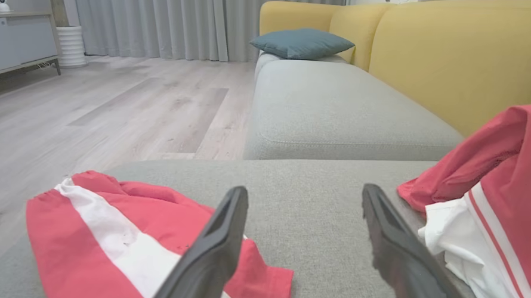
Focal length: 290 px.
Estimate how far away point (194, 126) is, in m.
1.58
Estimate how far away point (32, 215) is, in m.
0.26
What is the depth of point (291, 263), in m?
0.27
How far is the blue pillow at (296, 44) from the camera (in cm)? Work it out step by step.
Real size ≈ 63.6 cm
Edges: (250, 44), (353, 44)
Size in the image = 353 - 250 = 103 px
Distance from the camera = focal length × real size / size in the image = 290 × 63.6 / 103 = 179.1 cm
